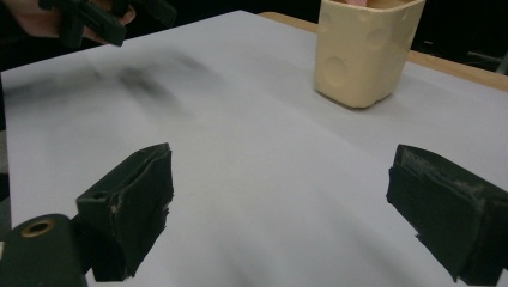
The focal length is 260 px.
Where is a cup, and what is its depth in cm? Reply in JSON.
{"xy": [366, 34], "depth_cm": 24.2}
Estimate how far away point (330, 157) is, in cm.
24.7
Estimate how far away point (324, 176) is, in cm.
23.0
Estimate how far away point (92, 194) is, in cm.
6.2
